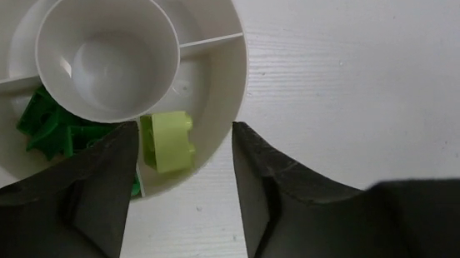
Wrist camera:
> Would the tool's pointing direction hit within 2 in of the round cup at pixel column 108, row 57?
No.
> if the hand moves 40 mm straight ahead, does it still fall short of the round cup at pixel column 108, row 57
Yes.
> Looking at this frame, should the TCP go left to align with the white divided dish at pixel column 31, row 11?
Yes.
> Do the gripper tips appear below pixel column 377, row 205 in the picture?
No.
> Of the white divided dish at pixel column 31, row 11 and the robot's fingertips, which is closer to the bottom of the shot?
The robot's fingertips are nearer the bottom of the shot than the white divided dish at pixel column 31, row 11.
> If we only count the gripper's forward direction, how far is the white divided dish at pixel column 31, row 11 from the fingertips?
The remaining forward travel before the fingers are even with the white divided dish at pixel column 31, row 11 is 10.2 cm.
